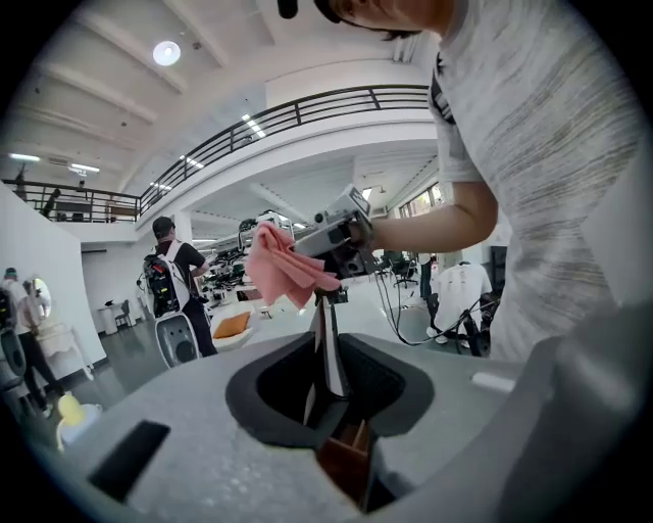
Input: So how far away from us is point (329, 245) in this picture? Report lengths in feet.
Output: 0.7 ft.
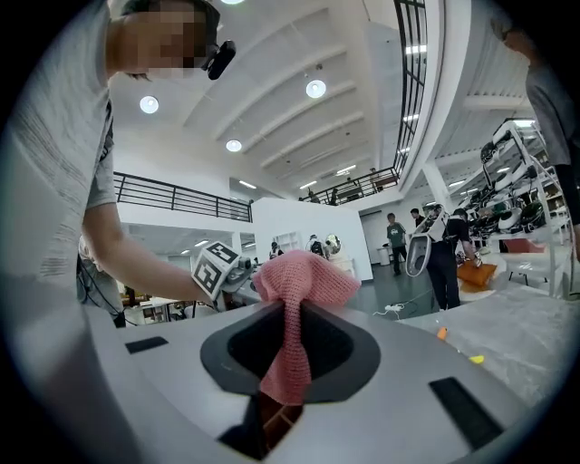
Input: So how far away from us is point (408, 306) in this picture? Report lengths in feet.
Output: 5.0 ft.
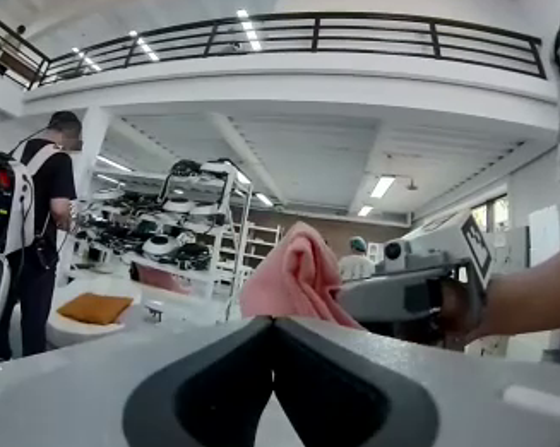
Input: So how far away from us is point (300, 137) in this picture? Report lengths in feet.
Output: 11.5 ft.
